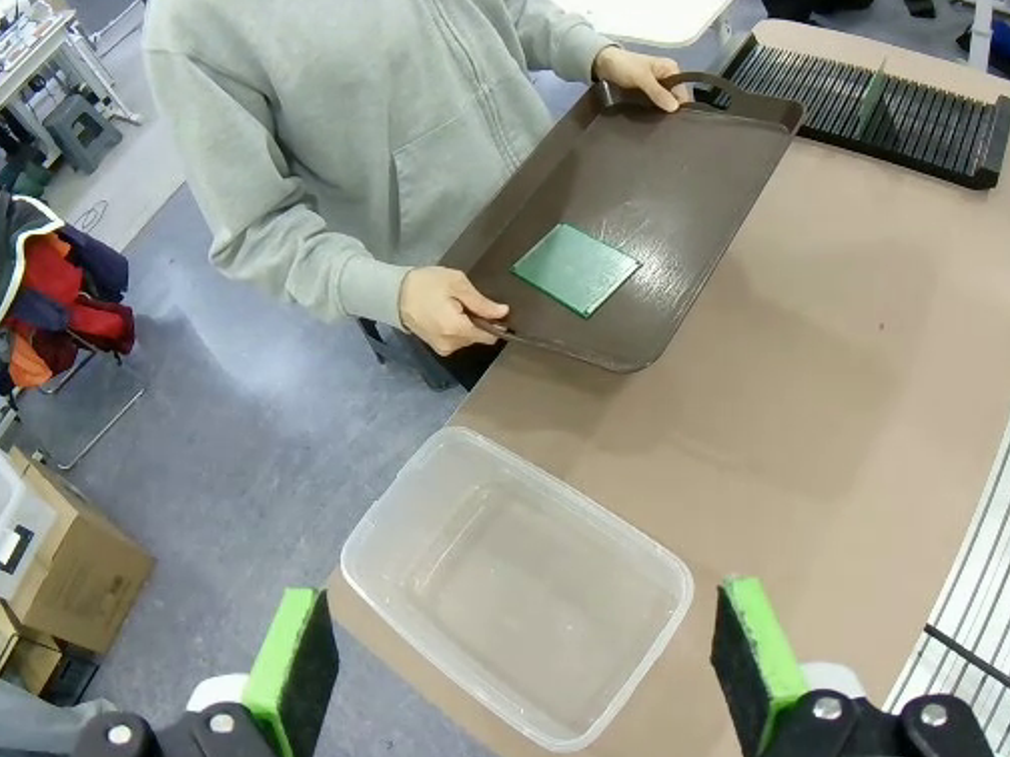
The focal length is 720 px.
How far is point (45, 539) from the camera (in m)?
1.690
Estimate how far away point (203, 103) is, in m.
0.652
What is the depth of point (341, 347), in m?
2.255
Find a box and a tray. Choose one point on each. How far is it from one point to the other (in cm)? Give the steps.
Box: at (524, 587), depth ≈ 75.8 cm
Tray: at (684, 165), depth ≈ 75.3 cm
Difference in the image plane ≈ 49.1 cm
Depth difference = 75.8 - 75.3 = 0.5 cm
Straight-line distance = √(difference in the image plane² + depth difference²) = √(49.1² + 0.5²) = 49.1 cm
